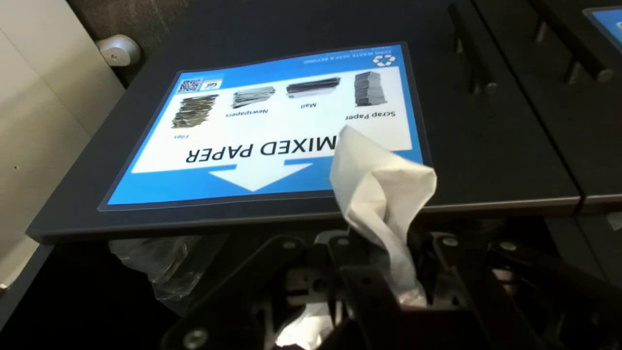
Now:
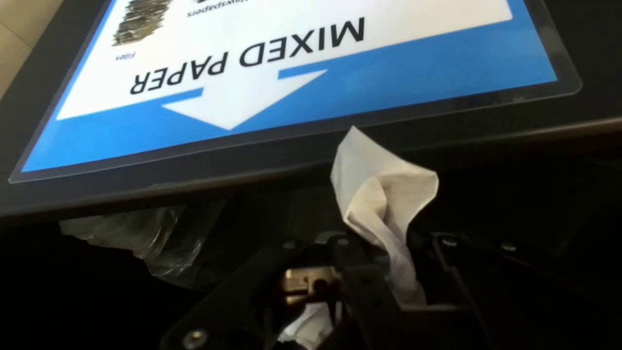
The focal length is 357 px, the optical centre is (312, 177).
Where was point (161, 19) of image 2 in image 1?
[207, 115]
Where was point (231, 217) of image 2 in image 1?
[223, 260]
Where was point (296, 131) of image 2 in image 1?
[293, 196]
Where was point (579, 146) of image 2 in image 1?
[437, 218]
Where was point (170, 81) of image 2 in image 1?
[214, 157]
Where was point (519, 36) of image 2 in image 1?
[415, 159]
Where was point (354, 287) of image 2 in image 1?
on the gripper
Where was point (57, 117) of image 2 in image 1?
[132, 171]
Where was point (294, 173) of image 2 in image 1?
[290, 219]
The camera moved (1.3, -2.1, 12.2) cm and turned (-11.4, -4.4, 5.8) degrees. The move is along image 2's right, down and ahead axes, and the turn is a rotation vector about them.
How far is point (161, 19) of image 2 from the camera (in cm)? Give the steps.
Same point in image 1: (207, 115)
Lens distortion: small
Corrected for the turn = (207, 115) rotated by (11.4, 4.4, -5.8) degrees = (222, 51)
Shift in x = 222 − 161 = 61 px
Pixels from centre = 222 − 312 = -90 px
Depth = (focal length × move right − pixels from centre × move ahead) / shift = (357 × 1.3 − (-90) × 12.2) / 61 = (464.1 − (-1098)) / 61 = 1562.1 / 61 = 25.6 cm
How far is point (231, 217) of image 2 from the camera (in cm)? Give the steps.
Same point in image 1: (223, 260)
Lens distortion: small
Corrected for the turn = (223, 260) rotated by (11.4, 4.4, -5.8) degrees = (259, 194)
Shift in x = 259 − 231 = 28 px
Pixels from centre = 259 − 312 = -53 px
Depth = (focal length × move right − pixels from centre × move ahead) / shift = (357 × 1.3 − (-53) × 12.2) / 28 = (464.1 − (-646.6)) / 28 = 1110.7 / 28 = 39.7 cm
